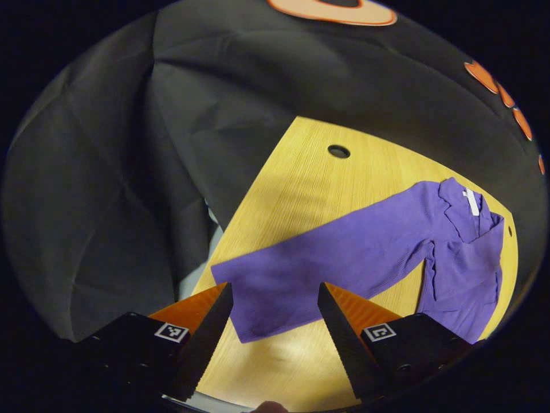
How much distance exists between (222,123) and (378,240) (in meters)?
0.56

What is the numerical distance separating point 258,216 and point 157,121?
50.8 cm

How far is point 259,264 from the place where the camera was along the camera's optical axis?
0.704 feet

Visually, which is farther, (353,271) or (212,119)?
(212,119)

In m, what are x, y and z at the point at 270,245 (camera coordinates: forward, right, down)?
(0.233, -0.006, 0.058)

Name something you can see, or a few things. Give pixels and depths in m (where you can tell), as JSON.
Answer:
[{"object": "cuff", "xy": [250, 307], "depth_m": 0.181}, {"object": "wooden table", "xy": [302, 189], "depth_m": 0.294}, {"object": "purple garment", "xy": [466, 258]}, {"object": "white tag", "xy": [471, 202]}]

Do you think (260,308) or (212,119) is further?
(212,119)

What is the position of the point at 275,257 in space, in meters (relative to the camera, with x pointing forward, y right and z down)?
(0.221, 0.001, 0.073)

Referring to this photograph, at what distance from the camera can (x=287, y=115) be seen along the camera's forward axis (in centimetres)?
49.7

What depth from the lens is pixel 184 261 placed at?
68.0 centimetres

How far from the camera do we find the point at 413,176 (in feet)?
1.13

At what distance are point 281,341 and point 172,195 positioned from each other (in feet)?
2.02

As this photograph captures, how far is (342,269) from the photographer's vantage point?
216 millimetres

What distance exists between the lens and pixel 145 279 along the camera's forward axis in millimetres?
424

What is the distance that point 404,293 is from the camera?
18.5 cm

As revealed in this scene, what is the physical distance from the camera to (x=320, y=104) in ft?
1.37

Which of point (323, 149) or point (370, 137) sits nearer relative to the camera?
point (323, 149)

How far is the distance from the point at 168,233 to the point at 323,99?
2.319 feet
